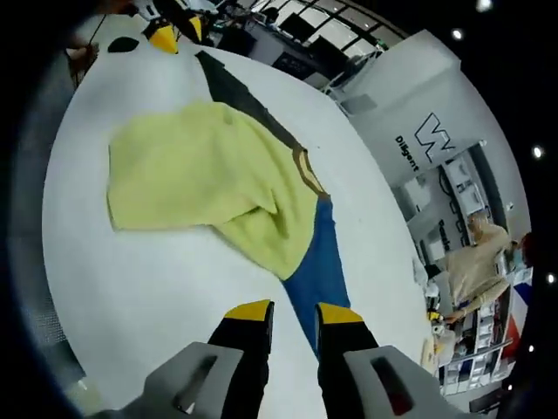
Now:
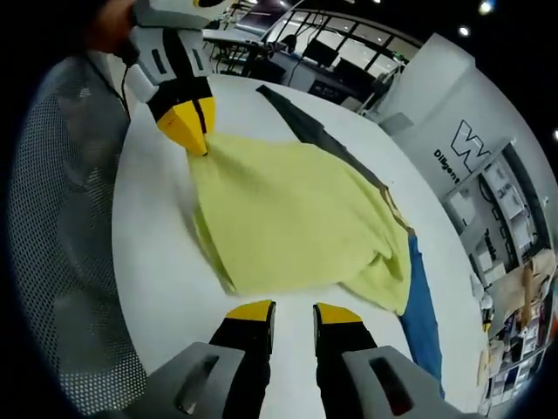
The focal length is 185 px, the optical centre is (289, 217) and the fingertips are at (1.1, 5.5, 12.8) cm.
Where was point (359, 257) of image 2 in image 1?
[234, 204]
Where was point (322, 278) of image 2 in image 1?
[192, 219]
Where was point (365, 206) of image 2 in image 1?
[260, 158]
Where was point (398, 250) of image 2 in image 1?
[293, 208]
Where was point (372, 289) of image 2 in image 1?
[249, 242]
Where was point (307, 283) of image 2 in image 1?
[177, 222]
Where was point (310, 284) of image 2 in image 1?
[180, 223]
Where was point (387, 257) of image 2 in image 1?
[270, 211]
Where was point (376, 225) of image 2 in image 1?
[264, 177]
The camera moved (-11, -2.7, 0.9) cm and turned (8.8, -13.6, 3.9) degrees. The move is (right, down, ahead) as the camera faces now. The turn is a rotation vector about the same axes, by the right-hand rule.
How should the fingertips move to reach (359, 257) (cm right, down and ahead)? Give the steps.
Same point in image 1: (234, 204)
Lens distortion: too large to triangulate
Depth by eye ≈ 20.3 cm
Right of the camera ≈ 8.3 cm
Down from the camera ≈ 4.7 cm
Offset = (right, down, depth) − fingertips = (8.3, 4.7, 20.3) − (1.1, 5.5, 12.8) = (7.2, -0.8, 7.5) cm
Is that point where the fingertips would close? no
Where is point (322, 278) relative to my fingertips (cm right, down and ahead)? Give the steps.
Same point in image 1: (192, 219)
Lens distortion: too large to triangulate
Depth by eye ≈ 17.8 cm
Right of the camera ≈ 3.3 cm
Down from the camera ≈ 6.1 cm
Offset = (right, down, depth) − fingertips = (3.3, 6.1, 17.8) − (1.1, 5.5, 12.8) = (2.2, 0.6, 5.0) cm
Is that point where the fingertips would close? no
